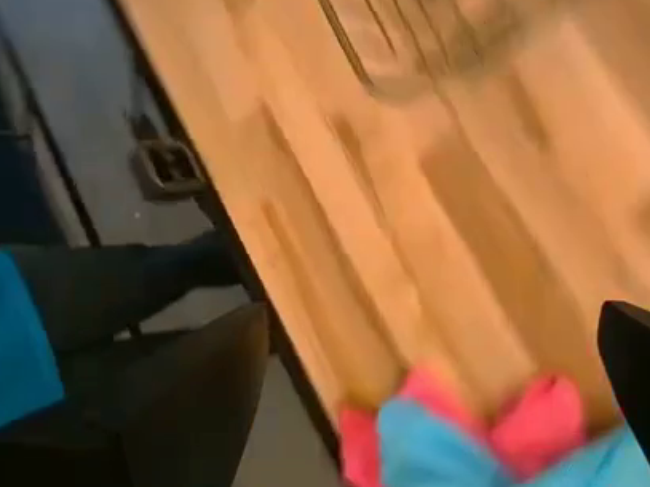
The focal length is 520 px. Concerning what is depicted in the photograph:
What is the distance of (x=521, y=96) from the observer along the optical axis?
11.95 inches

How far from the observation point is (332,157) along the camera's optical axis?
0.40 m

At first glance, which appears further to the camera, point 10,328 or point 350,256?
point 10,328

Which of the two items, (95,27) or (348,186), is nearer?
(348,186)

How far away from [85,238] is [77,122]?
1.502 ft

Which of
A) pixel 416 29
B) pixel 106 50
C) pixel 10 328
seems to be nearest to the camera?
pixel 416 29

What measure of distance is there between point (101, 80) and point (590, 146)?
2.05 metres

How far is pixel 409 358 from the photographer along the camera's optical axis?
380 millimetres

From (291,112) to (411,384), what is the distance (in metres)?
0.23

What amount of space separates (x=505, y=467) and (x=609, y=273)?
0.14m

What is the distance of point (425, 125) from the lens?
1.133ft

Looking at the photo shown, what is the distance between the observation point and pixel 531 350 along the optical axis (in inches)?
12.68

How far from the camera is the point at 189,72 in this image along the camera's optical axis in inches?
18.98

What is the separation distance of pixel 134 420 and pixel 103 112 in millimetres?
2172

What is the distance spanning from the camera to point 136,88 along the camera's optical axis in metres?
0.53

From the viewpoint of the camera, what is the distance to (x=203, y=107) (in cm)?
47.7

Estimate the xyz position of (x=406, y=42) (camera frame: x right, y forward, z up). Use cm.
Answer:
(5.6, 34.5, 13.7)

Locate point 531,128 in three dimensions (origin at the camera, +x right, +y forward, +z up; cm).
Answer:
(12.6, 30.3, 7.1)

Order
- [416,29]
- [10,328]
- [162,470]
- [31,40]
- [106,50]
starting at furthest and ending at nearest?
[31,40] → [106,50] → [10,328] → [416,29] → [162,470]

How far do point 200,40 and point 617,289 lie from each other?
1.285 feet

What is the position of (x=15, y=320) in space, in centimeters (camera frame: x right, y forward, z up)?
(-44.8, 81.8, -11.2)

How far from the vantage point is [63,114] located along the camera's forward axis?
2190mm

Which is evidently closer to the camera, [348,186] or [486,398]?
[486,398]
